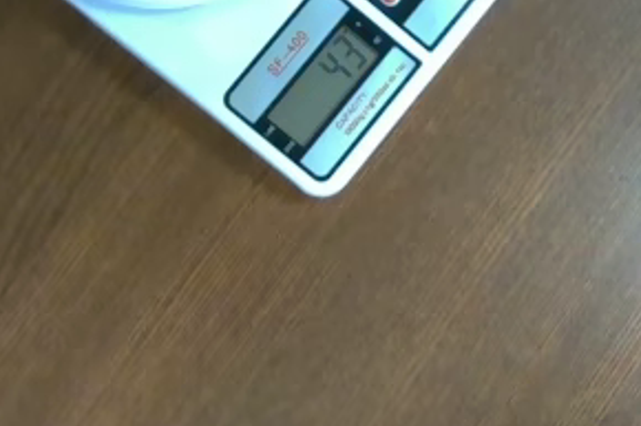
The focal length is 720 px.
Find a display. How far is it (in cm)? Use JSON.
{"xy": [345, 60], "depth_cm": 30.4}
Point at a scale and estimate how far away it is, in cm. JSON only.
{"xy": [301, 27], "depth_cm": 30.2}
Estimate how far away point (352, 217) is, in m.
0.315
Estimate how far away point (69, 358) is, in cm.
30.9
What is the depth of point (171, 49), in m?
0.298
